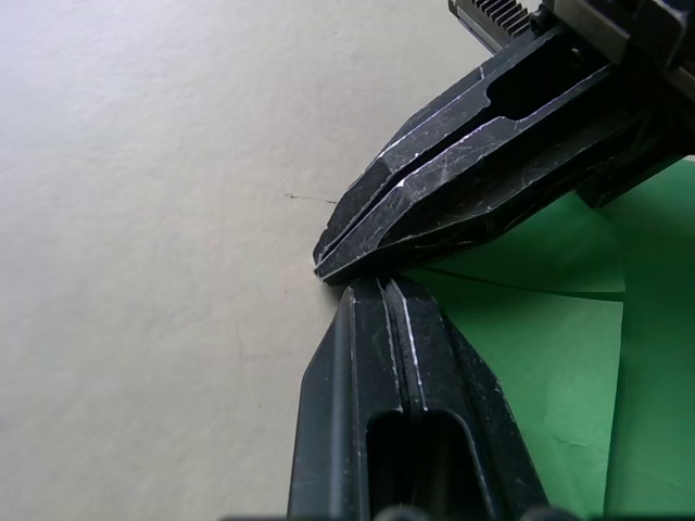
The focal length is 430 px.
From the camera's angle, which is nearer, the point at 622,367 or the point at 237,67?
the point at 622,367

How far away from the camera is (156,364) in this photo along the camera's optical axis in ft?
0.29

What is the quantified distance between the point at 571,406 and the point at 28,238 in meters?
0.13

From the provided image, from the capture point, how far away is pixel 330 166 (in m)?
0.12

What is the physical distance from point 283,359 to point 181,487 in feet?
0.10

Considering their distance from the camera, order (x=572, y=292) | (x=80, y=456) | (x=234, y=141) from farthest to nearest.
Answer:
1. (x=234, y=141)
2. (x=572, y=292)
3. (x=80, y=456)

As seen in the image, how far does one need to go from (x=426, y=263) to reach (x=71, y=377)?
0.08m

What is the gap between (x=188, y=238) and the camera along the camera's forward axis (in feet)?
0.35

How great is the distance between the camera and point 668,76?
0.07 m

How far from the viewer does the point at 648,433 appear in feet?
0.28

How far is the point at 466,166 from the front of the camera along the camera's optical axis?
8.0 centimetres

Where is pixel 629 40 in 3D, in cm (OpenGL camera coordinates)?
(4.9, 3.8, -7.4)

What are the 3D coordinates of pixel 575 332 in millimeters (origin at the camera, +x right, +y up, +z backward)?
(51, -16, -96)

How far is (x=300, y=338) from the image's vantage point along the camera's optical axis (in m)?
0.10

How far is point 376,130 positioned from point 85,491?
0.368ft

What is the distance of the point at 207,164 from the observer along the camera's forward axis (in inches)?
4.67

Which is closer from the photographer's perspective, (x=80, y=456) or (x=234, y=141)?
(x=80, y=456)

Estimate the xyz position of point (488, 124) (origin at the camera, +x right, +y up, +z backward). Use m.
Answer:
(0.027, 0.026, -0.082)

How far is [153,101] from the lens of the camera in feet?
0.42

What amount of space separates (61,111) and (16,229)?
41 millimetres

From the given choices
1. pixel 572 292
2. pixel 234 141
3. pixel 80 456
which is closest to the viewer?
pixel 80 456

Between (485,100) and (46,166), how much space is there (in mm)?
112
